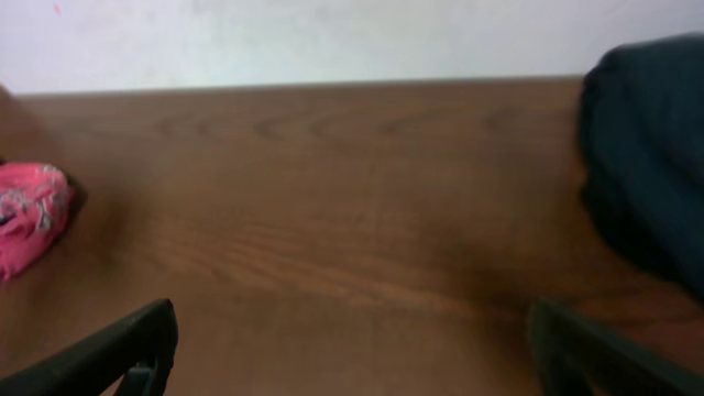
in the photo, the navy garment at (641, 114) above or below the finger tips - Above.
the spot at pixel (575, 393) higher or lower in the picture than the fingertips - Lower.
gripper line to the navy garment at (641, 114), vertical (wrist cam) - Up by 11 mm.
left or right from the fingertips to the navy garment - Right.
